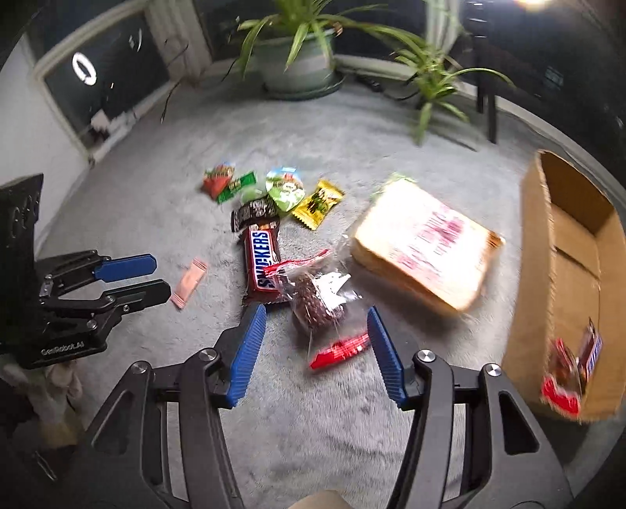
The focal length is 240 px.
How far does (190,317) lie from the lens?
18.8 cm

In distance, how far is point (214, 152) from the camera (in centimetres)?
30.3

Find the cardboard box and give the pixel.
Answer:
(567, 274)

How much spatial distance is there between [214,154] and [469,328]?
0.357m

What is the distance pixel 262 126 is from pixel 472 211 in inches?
11.73

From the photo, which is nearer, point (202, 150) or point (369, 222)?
point (369, 222)

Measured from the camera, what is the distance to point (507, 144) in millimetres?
251

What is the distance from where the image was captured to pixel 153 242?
0.237 m

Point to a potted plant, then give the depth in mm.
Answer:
[301,67], 292 mm

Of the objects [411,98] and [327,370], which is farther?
[411,98]

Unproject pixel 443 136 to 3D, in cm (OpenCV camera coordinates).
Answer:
(17.3, -14.9, 26.5)

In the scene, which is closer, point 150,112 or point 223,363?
point 223,363

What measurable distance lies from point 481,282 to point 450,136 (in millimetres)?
224

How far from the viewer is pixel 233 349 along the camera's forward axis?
0.259ft

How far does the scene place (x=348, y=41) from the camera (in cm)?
36.9

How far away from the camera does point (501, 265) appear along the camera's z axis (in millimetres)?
173

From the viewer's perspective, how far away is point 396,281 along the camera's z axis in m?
0.163

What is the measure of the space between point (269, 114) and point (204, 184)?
0.539ft

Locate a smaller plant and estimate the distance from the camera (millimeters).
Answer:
(430,86), 224 millimeters

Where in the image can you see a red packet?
[560, 386]

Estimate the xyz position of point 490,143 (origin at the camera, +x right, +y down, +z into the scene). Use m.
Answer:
(0.252, -0.151, 0.254)
